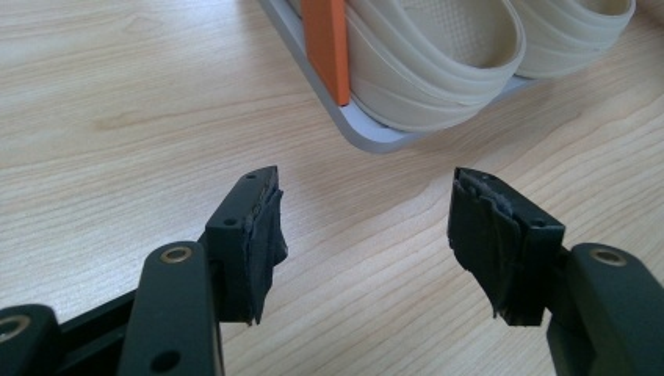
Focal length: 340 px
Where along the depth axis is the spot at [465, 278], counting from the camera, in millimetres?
181
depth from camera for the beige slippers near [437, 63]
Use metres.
0.152
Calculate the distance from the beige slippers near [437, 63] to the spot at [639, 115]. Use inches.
9.3
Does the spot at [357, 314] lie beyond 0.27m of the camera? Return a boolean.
false
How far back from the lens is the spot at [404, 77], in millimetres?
161
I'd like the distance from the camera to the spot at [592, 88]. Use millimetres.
273
